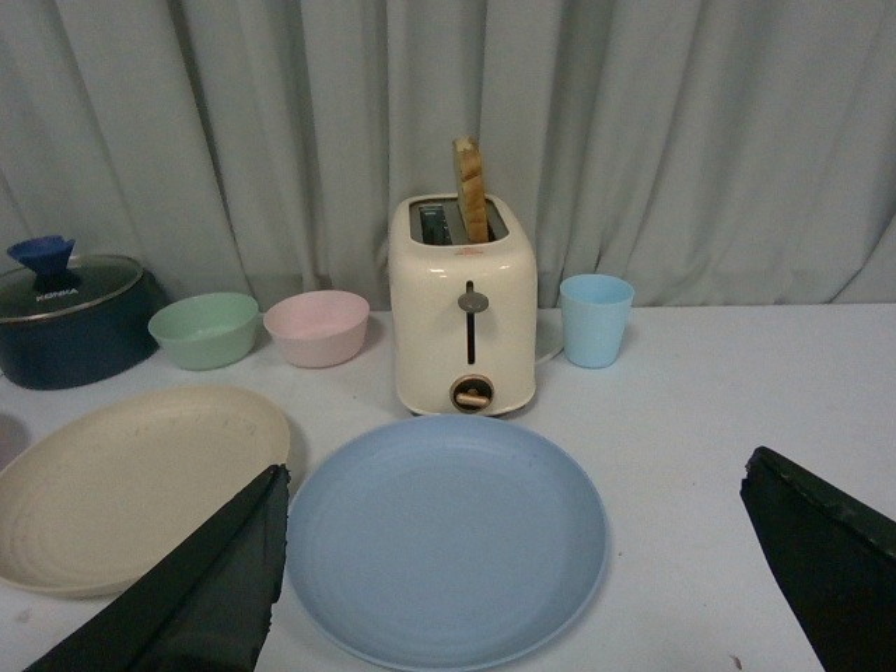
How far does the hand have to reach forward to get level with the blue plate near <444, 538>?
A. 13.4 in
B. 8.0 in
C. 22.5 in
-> B. 8.0 in
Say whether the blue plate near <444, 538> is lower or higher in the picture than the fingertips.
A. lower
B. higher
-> A. lower
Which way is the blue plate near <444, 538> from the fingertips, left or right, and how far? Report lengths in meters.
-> 0.012 m left
